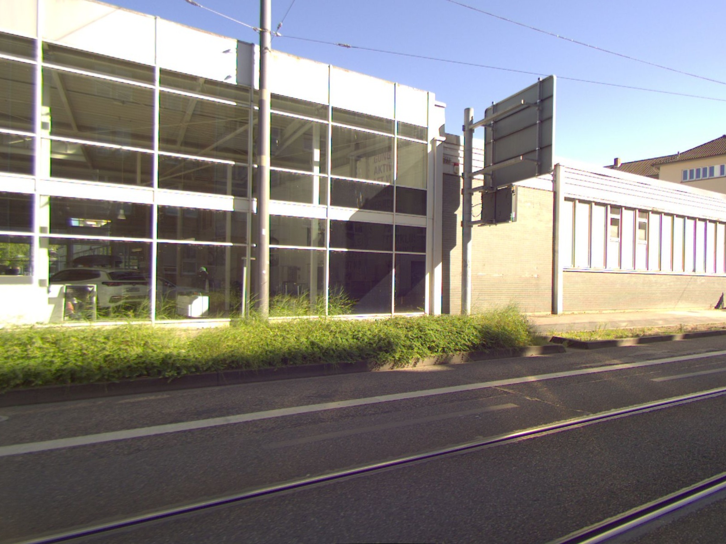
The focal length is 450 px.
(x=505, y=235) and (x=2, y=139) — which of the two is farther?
(x=2, y=139)

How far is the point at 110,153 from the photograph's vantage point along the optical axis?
20.9 m

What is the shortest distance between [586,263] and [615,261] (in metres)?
2.03

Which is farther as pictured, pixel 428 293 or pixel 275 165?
pixel 428 293

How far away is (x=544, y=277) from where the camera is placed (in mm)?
16849

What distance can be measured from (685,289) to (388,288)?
56.5 feet

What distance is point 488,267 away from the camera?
15.6 meters

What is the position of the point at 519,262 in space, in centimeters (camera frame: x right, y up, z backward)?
(582, 34, -1625)

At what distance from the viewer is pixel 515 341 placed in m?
9.08

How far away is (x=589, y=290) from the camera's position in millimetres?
18107

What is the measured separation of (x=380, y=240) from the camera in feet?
53.6

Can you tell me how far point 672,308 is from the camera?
19.0 m

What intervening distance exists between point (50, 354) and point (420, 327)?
5.51 m

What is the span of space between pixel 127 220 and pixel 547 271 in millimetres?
30303

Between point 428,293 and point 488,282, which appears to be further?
point 488,282

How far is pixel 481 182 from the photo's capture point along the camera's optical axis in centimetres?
1370

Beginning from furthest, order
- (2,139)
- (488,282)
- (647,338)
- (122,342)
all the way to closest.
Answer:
(2,139), (488,282), (647,338), (122,342)

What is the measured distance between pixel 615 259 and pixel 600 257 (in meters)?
1.02

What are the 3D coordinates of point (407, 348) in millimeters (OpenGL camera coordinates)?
(794, -1302, -7812)

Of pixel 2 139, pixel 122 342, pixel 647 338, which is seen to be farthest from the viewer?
pixel 2 139

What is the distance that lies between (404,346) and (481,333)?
72.5 inches

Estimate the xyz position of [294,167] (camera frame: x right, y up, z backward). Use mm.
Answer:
(-1848, 2745, -12302)

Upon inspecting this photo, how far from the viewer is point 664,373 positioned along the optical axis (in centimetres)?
670
